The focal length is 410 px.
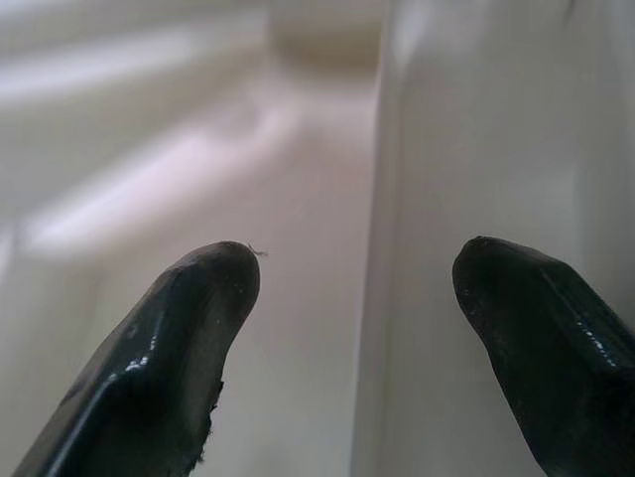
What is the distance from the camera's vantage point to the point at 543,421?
0.068m

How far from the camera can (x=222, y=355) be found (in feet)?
0.274

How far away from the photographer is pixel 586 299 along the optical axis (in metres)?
0.065

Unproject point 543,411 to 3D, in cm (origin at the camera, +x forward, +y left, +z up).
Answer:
(6.8, -3.7, -3.0)

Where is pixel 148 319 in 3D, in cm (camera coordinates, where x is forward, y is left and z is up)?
(6.2, 2.7, -1.3)

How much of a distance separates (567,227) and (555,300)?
51 millimetres

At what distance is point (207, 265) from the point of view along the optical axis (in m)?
0.078

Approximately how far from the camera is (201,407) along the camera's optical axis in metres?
0.069

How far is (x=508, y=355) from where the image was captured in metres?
0.078

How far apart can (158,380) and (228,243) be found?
4.4 centimetres

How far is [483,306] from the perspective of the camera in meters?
0.087

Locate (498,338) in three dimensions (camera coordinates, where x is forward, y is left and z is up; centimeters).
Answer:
(8.2, -3.6, -2.1)

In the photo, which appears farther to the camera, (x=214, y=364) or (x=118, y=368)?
(x=214, y=364)

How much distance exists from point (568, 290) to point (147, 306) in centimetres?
6.9

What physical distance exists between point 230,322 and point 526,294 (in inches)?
2.31

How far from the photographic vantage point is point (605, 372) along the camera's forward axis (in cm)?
5.6

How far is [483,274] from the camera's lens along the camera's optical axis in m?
0.087

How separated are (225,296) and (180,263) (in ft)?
0.040
